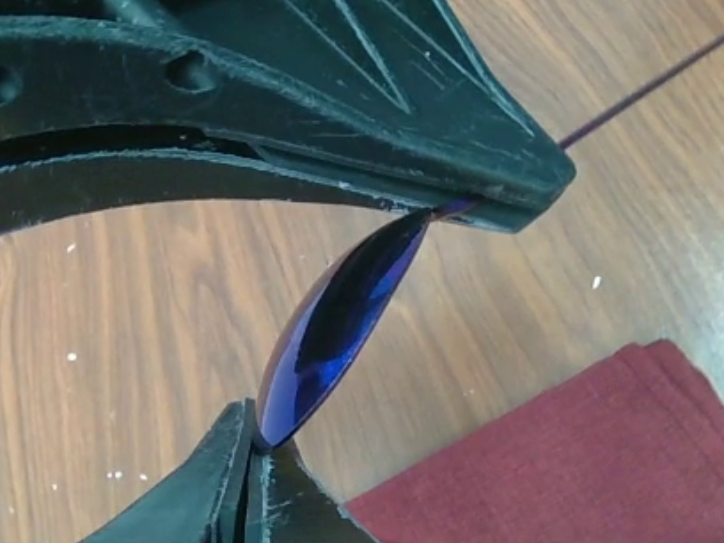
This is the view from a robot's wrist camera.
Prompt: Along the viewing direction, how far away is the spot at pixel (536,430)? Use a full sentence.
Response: The spot at pixel (536,430) sits 29.9 cm from the camera.

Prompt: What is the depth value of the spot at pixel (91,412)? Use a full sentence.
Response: The camera is separated from the spot at pixel (91,412) by 42.5 cm.

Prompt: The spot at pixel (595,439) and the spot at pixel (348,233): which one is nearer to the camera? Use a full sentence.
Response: Of the spot at pixel (595,439) and the spot at pixel (348,233), the camera is closer to the spot at pixel (595,439).

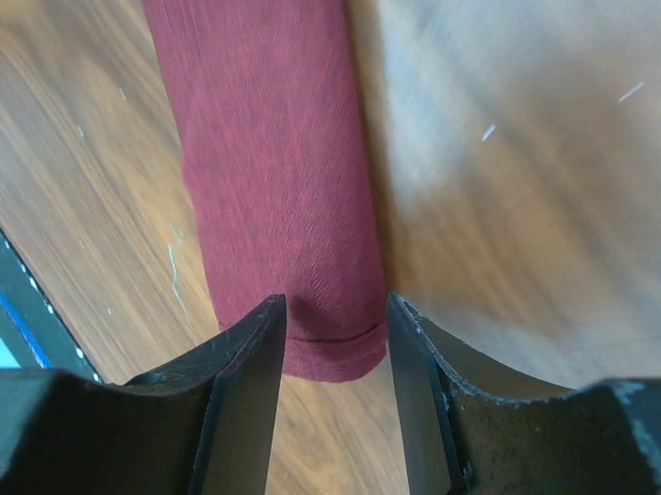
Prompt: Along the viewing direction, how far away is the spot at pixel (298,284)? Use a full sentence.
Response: The spot at pixel (298,284) sits 16.2 cm from the camera.

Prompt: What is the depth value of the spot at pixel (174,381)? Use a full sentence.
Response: The camera is separated from the spot at pixel (174,381) by 7.1 cm.

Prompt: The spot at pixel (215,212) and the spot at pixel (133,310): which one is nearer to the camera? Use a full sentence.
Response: Of the spot at pixel (215,212) and the spot at pixel (133,310), the camera is closer to the spot at pixel (215,212).

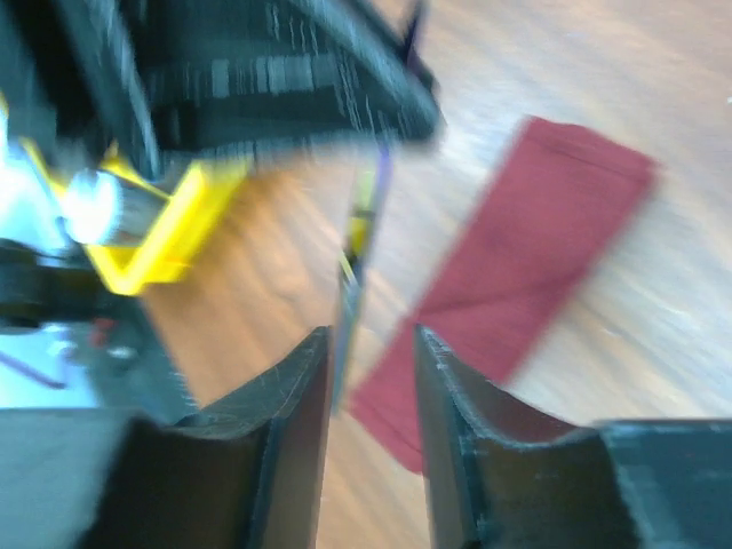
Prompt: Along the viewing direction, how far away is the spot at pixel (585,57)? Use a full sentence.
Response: The spot at pixel (585,57) sits 30.3 cm from the camera.

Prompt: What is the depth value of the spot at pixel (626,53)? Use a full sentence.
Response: The camera is separated from the spot at pixel (626,53) by 29.1 cm.

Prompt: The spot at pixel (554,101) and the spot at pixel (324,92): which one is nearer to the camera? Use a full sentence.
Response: Of the spot at pixel (554,101) and the spot at pixel (324,92), the camera is closer to the spot at pixel (324,92).

